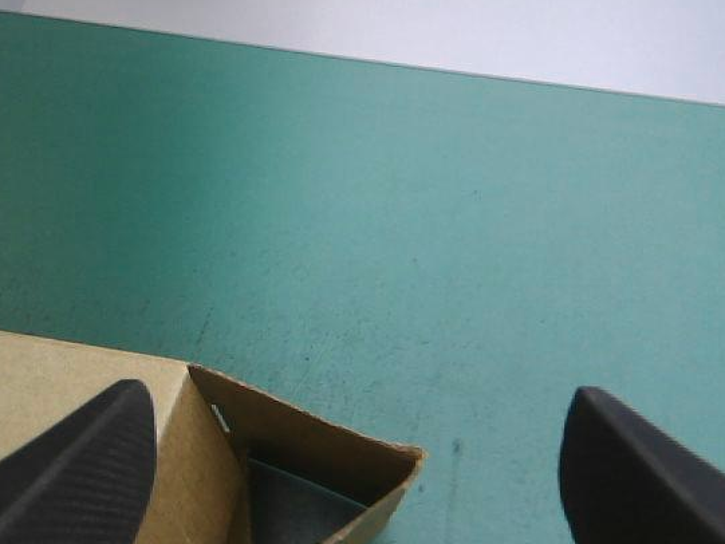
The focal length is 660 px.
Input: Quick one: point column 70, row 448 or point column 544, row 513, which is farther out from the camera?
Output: point column 544, row 513
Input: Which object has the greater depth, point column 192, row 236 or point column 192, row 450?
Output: point column 192, row 236
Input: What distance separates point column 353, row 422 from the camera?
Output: about 46.3cm
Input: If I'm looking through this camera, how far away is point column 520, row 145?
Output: about 59.7cm
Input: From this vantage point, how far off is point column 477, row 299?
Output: about 51.6cm
